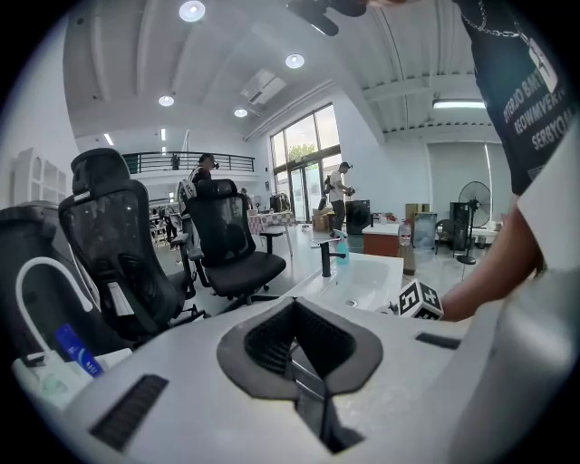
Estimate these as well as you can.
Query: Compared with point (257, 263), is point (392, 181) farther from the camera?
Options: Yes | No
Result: Yes
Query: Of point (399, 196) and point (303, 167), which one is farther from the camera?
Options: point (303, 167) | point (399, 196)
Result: point (303, 167)
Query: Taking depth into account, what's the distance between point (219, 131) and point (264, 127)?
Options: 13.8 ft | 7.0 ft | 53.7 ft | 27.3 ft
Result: 7.0 ft
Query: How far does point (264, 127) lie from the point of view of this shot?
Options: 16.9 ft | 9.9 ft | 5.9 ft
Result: 16.9 ft
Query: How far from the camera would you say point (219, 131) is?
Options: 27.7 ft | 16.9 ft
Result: 16.9 ft
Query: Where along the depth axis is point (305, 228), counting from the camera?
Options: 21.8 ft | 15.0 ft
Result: 15.0 ft
